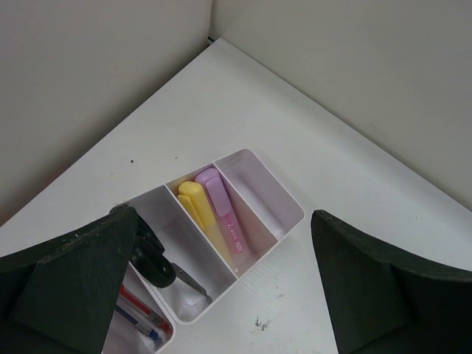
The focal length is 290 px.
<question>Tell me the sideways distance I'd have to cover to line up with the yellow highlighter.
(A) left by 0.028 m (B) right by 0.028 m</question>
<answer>A</answer>
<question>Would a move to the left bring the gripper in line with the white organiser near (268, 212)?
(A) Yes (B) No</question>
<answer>B</answer>
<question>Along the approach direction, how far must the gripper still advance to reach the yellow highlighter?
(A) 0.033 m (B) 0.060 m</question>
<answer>B</answer>
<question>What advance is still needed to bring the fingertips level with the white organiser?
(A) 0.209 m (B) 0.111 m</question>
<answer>B</answer>
